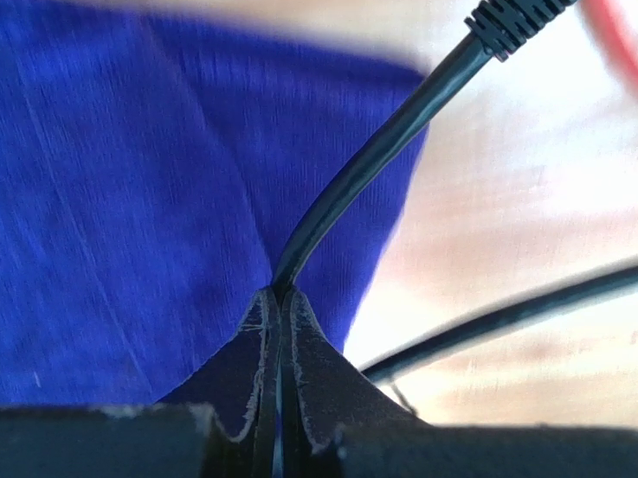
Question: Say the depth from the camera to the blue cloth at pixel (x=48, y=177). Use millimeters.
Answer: ~181 mm.

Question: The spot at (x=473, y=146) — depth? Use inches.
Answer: ~7.2 in.

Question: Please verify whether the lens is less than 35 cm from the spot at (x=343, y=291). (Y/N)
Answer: Y.

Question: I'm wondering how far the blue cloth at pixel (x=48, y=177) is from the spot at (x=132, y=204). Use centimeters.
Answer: ~2.9 cm.

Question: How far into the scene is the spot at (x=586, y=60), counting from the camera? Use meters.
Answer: ~0.168 m.

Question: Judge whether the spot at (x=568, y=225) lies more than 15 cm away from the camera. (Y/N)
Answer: Y.

